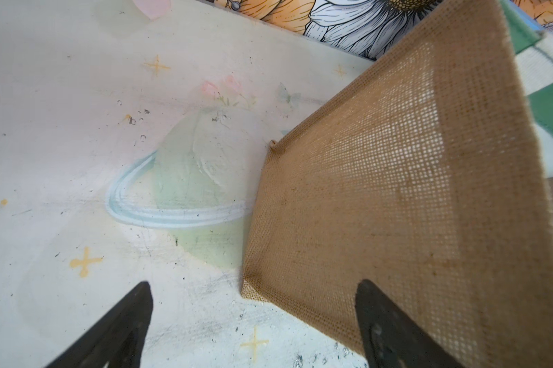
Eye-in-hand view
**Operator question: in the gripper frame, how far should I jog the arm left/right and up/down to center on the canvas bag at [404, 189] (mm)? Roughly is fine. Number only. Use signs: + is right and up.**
(80, 21)

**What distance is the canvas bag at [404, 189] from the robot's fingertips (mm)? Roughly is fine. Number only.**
93

